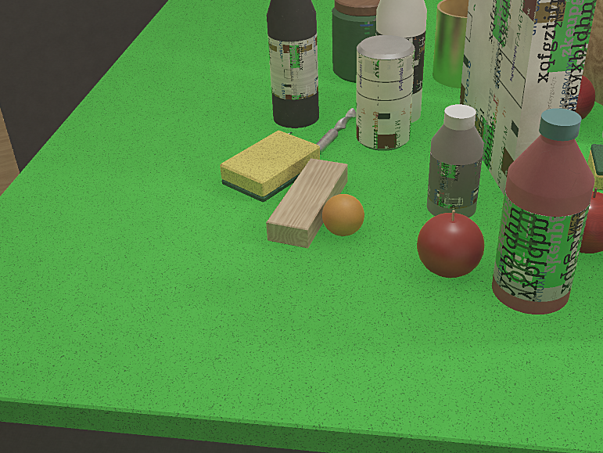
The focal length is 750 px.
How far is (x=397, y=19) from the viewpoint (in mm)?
873

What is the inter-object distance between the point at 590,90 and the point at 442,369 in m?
0.47

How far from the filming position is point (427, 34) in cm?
119.4

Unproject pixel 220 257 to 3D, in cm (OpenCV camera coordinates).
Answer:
(-8.0, 3.0, 74.2)

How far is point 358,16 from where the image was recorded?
1.00 m

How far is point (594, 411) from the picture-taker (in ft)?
1.86

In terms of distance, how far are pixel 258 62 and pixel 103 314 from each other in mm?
567

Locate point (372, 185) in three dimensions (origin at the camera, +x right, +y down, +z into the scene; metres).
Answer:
(0.080, -0.046, 0.839)

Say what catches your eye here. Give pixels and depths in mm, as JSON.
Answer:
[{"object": "bottle", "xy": [455, 163], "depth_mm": 737}, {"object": "sponge", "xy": [268, 165], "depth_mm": 829}, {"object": "can", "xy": [384, 91], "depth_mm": 851}]

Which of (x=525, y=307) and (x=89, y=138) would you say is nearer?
(x=525, y=307)

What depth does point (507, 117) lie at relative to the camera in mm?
775

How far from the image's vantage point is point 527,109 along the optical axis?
0.74m

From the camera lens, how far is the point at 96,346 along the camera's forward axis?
2.119 ft

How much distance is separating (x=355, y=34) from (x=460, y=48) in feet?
0.46

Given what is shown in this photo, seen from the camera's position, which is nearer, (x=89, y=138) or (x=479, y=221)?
(x=479, y=221)

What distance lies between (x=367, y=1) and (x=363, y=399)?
23.89 inches

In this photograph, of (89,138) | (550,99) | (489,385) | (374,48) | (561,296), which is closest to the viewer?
(489,385)

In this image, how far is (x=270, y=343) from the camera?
641mm
